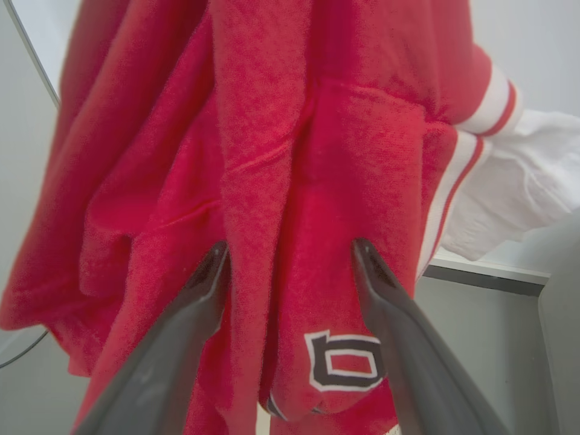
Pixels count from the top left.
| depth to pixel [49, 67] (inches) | 28.1 |
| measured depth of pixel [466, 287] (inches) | 24.9 |
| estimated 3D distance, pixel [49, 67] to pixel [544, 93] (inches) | 40.1 |
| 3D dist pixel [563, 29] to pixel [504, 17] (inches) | 3.0 |
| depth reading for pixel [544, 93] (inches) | 15.8 |
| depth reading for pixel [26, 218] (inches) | 28.0 |
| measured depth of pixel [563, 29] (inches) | 14.0 |
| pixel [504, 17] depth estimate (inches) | 14.7 |
